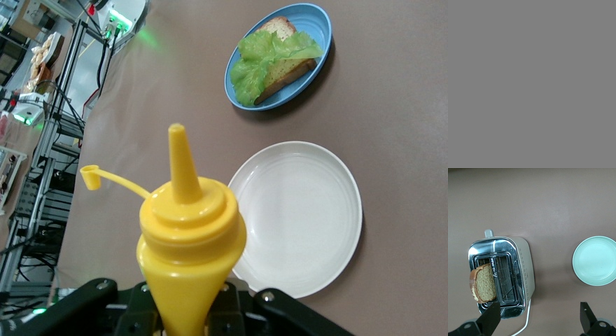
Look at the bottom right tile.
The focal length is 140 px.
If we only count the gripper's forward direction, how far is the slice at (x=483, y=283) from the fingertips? 21.2 cm
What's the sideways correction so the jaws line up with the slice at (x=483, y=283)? left by 17.5 cm
